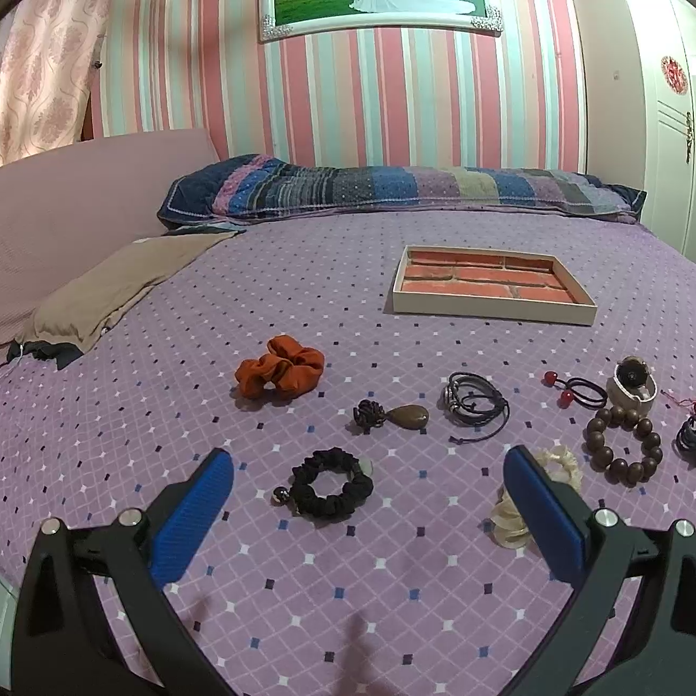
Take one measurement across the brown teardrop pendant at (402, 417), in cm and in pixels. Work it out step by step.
True size ≈ 4.0 cm
Edges: (386, 417), (428, 417)
Size in the image = 428 − 386 = 42 px
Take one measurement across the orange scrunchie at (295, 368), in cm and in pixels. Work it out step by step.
True size ≈ 9.0 cm
Edges: (239, 367), (323, 365)
Size in the image = √((323 − 239)² + (367 − 365)²) = 84 px
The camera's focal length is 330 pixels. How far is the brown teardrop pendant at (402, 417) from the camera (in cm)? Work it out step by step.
Distance = focal length × true size ÷ size in the image = 330 × 4.0 ÷ 42 = 31.4 cm
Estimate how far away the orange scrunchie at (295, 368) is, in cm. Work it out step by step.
Distance = focal length × true size ÷ size in the image = 330 × 9.0 ÷ 84 = 35.4 cm
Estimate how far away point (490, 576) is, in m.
0.183
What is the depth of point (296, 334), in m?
0.456
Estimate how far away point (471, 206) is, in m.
1.125
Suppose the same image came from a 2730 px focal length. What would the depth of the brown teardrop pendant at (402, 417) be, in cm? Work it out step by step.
Distance = focal length × true size ÷ size in the image = 2730 × 4.0 ÷ 42 = 260.0 cm
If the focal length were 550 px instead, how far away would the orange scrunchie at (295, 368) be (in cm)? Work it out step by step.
Distance = focal length × true size ÷ size in the image = 550 × 9.0 ÷ 84 = 58.9 cm
